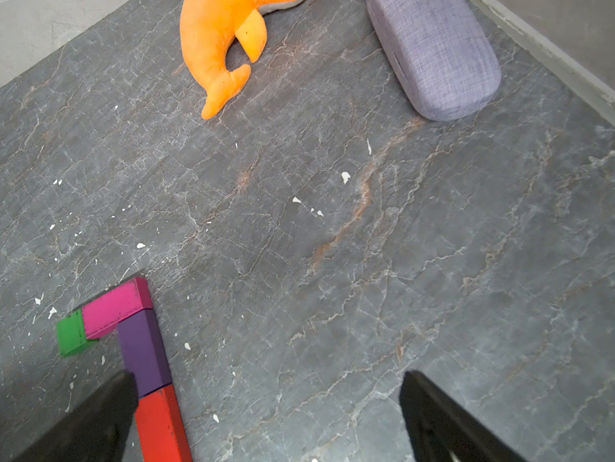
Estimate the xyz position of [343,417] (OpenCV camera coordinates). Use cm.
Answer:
(2.4, 12.4, 20.2)

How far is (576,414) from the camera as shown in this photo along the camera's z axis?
0.192 metres

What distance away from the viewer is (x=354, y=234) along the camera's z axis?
233 millimetres

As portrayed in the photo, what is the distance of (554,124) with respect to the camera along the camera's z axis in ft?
0.781

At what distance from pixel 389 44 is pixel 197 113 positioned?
197 mm

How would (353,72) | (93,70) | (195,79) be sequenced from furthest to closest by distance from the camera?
(93,70) > (195,79) > (353,72)

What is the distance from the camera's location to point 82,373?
8.90 inches

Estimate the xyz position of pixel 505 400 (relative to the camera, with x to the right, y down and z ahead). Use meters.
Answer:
(0.127, 0.102, 0.197)

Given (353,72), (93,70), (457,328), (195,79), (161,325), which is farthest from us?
(93,70)

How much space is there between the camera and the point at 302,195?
0.246 meters

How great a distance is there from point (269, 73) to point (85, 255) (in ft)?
0.857

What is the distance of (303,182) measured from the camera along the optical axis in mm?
249

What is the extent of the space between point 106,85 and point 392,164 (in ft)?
1.152

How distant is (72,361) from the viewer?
0.230m

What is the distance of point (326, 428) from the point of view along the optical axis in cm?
20.1

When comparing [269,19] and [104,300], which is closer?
[104,300]

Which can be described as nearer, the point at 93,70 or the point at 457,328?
the point at 457,328

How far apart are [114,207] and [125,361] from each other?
146 mm

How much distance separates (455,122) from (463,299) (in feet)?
0.447

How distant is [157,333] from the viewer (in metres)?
0.223

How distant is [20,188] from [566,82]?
55.9cm

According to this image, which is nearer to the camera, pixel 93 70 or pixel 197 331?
pixel 197 331

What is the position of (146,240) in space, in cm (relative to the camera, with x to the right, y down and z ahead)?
(-16.0, 0.9, 25.1)
